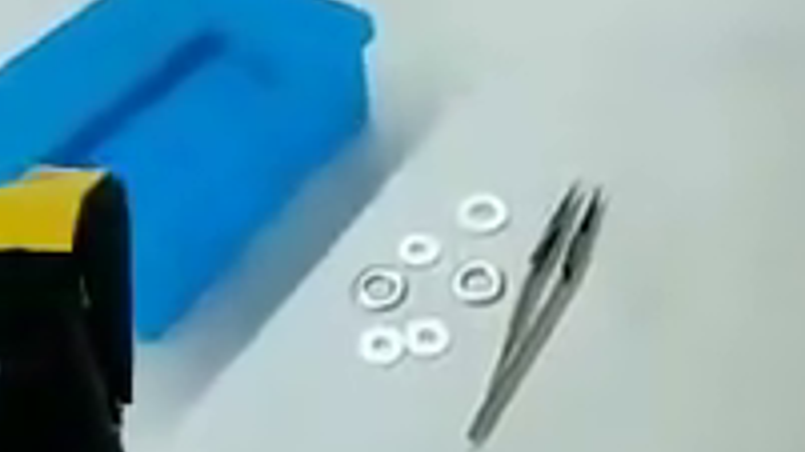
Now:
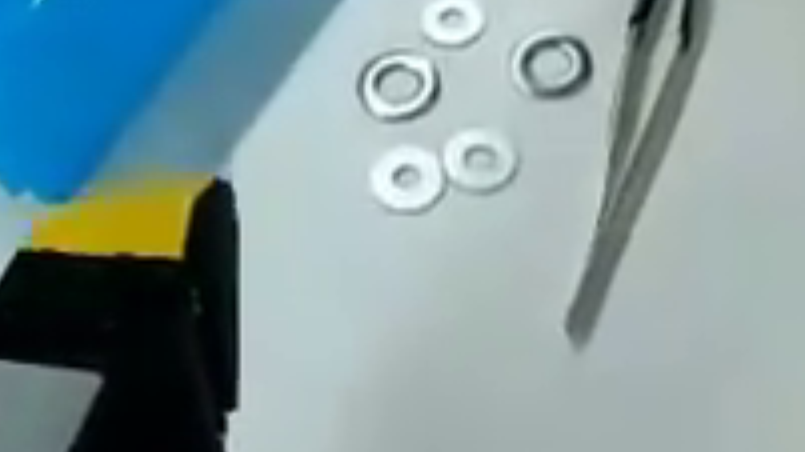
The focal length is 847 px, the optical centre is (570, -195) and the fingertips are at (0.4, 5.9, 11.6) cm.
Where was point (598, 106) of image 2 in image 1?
[504, 312]
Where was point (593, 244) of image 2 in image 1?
[491, 388]
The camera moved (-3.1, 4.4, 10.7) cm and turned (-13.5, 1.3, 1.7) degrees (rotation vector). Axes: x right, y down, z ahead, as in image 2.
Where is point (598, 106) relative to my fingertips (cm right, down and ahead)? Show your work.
Same point in image 1: (504, 312)
Lens distortion: too large to triangulate
Depth: about 18.4 cm
Right of the camera: about 0.6 cm
Down from the camera: about 6.8 cm
Offset = (right, down, depth) - fingertips = (0.6, 6.8, 18.4) - (0.4, 5.9, 11.6) = (0.2, 0.9, 6.8) cm
Between the fingers? no
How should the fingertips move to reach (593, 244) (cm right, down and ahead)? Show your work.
Same point in image 1: (491, 388)
Lens distortion: too large to triangulate
Depth: about 15.6 cm
Right of the camera: about 0.5 cm
Down from the camera: about 9.0 cm
Offset = (right, down, depth) - fingertips = (0.5, 9.0, 15.6) - (0.4, 5.9, 11.6) = (0.1, 3.1, 4.0) cm
Between the fingers? no
